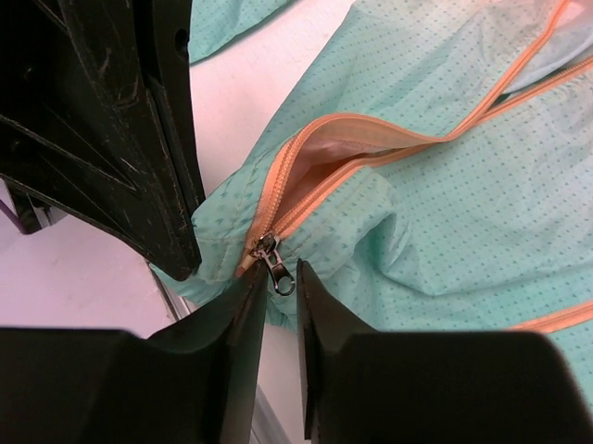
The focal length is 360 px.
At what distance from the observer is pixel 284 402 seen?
30.9 centimetres

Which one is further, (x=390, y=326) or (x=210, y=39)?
(x=210, y=39)

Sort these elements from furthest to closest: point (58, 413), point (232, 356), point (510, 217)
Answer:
1. point (510, 217)
2. point (232, 356)
3. point (58, 413)

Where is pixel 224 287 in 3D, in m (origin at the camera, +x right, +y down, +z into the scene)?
(-0.030, 0.024, 0.149)

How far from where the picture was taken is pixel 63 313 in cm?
37.6

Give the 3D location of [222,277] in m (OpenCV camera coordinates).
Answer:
(-0.029, 0.019, 0.142)

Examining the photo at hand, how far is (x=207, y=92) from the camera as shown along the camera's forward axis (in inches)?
14.07

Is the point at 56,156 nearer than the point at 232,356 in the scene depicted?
No

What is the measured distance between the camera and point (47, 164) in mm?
129

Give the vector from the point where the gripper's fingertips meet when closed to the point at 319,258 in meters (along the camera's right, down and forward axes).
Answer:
(0.016, -0.003, 0.010)

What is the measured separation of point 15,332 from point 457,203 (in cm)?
27.5

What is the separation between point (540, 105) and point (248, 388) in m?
0.285

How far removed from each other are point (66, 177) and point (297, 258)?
0.305 ft

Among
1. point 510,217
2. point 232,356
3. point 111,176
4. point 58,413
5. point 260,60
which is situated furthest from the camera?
point 260,60

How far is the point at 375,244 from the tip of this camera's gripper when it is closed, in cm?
11.3

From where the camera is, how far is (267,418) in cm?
31.1

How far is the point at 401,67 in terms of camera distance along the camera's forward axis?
0.277m

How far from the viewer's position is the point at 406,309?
0.895 ft

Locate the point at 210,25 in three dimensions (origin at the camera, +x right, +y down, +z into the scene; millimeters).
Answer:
(-87, -204, 362)

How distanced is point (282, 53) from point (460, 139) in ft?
0.599

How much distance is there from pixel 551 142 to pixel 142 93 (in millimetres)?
273

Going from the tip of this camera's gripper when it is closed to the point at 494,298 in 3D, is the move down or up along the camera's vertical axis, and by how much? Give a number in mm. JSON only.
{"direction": "down", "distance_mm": 36}

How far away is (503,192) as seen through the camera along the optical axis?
0.260m

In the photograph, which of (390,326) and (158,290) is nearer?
(390,326)

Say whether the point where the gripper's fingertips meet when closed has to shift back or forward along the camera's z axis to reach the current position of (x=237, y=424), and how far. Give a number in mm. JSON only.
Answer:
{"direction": "back", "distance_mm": 69}

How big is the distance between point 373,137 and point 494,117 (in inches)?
5.37

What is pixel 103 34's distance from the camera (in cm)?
9.6
